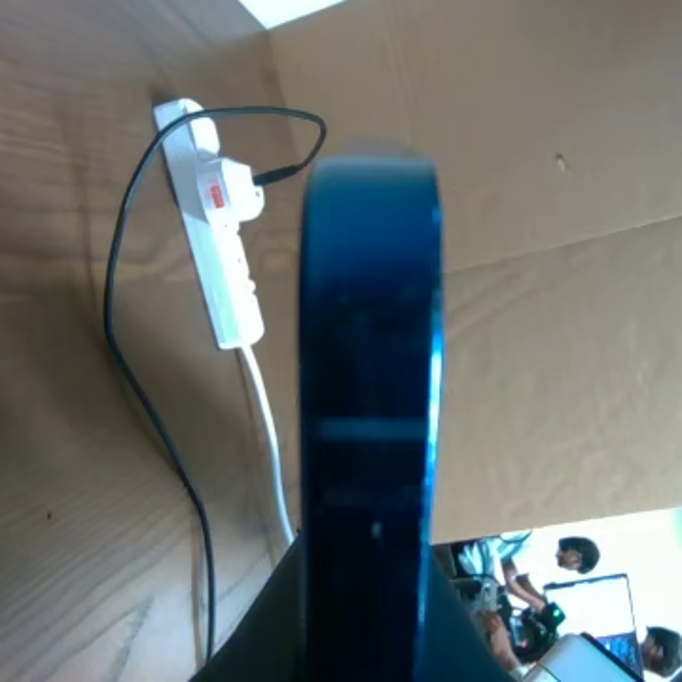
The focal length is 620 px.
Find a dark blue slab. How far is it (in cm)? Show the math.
Location: (368, 381)
Endpoints: (300, 419), (436, 419)
Size in the image = 436 − 300 = 136 px
True size ≈ 1.2 cm
Depth = focal length × true size ÷ size in the image = 620 × 1.2 ÷ 136 = 5.5 cm
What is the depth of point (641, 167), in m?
0.830
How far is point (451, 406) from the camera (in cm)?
94.8
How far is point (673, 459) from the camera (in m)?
0.883
